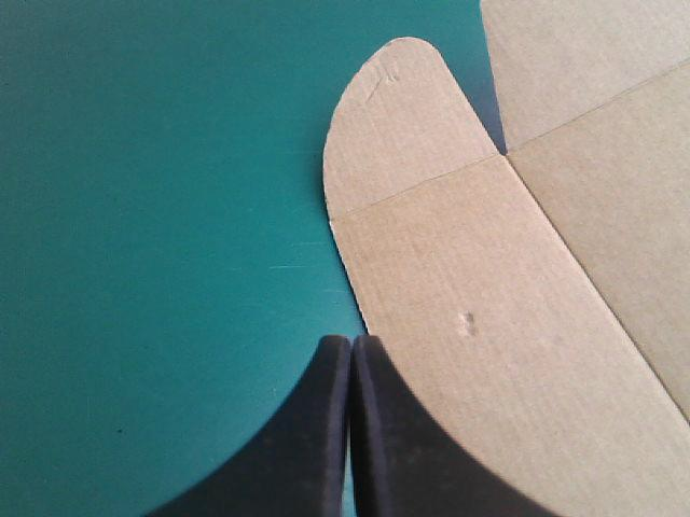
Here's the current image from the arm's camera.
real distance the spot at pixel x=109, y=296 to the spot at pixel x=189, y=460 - 9.0 centimetres
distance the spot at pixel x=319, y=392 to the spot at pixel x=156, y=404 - 16.4 centimetres
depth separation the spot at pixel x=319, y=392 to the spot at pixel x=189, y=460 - 12.5 centimetres
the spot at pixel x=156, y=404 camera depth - 22.9 centimetres
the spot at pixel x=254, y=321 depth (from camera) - 25.3 centimetres
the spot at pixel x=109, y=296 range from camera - 25.9 centimetres
